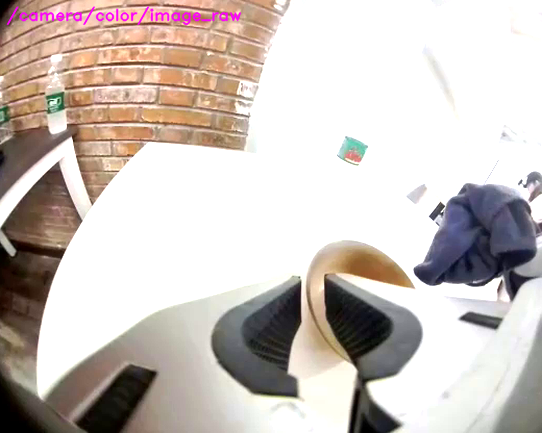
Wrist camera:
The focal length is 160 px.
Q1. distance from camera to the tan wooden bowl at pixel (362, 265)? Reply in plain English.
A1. The tan wooden bowl at pixel (362, 265) has a depth from the camera of 0.131 m.

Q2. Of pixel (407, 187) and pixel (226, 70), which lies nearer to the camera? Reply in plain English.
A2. Of pixel (407, 187) and pixel (226, 70), the camera is closer to pixel (226, 70).

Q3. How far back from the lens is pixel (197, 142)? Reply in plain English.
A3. From the viewpoint of this photo, pixel (197, 142) is 0.477 m away.

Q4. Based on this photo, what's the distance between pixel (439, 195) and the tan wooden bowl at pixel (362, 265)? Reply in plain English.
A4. The direct distance between pixel (439, 195) and the tan wooden bowl at pixel (362, 265) works out to 1.637 m.

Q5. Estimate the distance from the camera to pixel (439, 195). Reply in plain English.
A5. The camera's distance to pixel (439, 195) comes out to 0.916 m.

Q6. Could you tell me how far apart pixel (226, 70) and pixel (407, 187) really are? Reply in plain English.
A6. The distance from pixel (226, 70) to pixel (407, 187) is 1.481 m.

